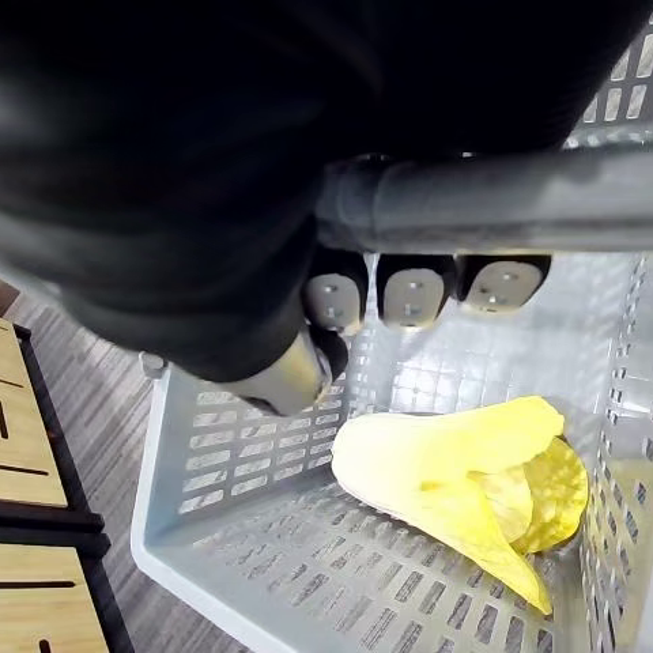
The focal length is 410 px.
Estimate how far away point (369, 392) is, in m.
0.38
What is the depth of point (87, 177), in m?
0.04
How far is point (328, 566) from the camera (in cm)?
25.5
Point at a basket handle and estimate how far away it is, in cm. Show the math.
Pixel: (562, 189)
Opposite edges: (548, 153), (550, 251)
Span in pixels = sqrt((550 - 548)^2 + (251 - 153)^2) = 98 px
True span: about 1.3 cm
Depth = focal length * true span / span in pixels = 410 * 1.3 / 98 = 5.4 cm
